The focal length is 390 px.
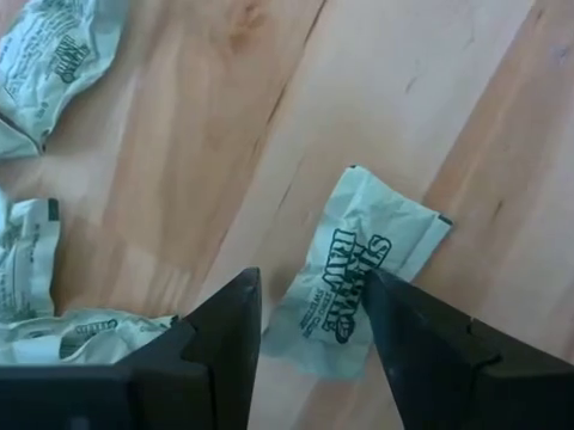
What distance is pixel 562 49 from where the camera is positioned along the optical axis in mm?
91

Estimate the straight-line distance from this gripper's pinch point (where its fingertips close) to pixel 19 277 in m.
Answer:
0.09

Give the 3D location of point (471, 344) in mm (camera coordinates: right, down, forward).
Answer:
(31, 22, 65)

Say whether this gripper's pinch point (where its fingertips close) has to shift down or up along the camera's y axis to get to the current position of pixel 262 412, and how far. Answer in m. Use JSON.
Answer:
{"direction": "down", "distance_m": 0.041}

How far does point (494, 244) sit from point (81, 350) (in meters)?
0.12

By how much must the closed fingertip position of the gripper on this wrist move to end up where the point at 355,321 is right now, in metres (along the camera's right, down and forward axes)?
(0.010, 0.009, -0.004)

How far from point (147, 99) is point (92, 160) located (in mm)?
24

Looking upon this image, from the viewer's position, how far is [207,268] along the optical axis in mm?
111

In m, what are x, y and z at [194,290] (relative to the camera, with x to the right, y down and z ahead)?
(-0.027, 0.022, 0.113)

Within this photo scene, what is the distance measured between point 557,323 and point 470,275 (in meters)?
0.03

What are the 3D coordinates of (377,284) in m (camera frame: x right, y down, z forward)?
(0.023, 0.018, 0.098)

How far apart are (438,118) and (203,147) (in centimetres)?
6.1

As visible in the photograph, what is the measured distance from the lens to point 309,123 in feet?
0.33

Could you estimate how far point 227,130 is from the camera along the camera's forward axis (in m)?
0.10

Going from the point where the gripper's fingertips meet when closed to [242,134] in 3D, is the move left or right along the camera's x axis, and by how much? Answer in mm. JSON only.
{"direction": "left", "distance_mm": 21}

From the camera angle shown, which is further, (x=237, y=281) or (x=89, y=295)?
(x=89, y=295)

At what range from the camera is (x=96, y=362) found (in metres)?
0.11

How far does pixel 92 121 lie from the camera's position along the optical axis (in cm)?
10.7

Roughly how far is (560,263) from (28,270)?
0.15 m

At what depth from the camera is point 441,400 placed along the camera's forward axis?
68mm

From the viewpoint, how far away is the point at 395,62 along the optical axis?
3.77 inches

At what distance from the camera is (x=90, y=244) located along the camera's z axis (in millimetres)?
114
